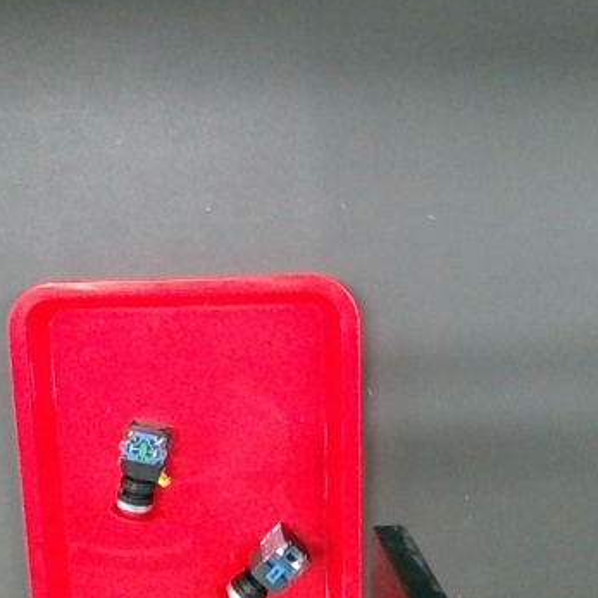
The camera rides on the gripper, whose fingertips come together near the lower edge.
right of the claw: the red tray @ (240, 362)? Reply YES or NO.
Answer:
YES
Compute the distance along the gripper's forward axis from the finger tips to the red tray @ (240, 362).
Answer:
14 inches
